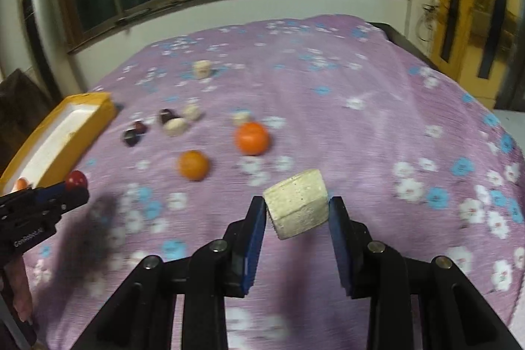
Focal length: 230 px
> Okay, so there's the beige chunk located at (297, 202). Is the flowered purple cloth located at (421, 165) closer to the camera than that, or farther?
farther
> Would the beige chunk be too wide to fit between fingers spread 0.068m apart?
no
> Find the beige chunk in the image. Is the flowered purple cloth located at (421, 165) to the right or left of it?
right
